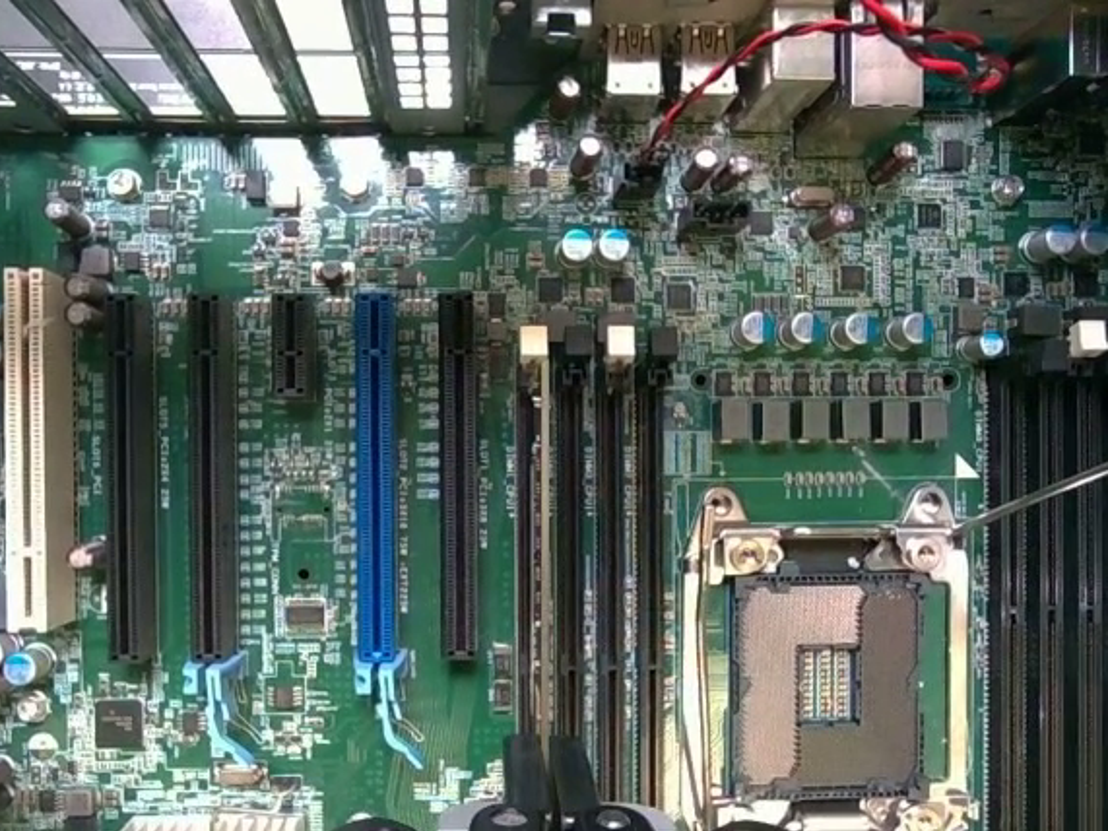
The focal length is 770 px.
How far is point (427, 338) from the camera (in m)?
0.196
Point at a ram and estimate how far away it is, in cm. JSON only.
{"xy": [540, 564], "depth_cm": 19.3}
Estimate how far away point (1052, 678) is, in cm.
20.1
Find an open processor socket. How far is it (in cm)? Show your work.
Position in the image: (827, 670)
Edges: (680, 666), (969, 666)
Size in pixels = 969 - 680 = 289 px
Real size: about 7.8 cm
Depth = focal length * real size / size in pixels = 770 * 7.8 / 289 = 20.8 cm
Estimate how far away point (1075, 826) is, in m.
0.200
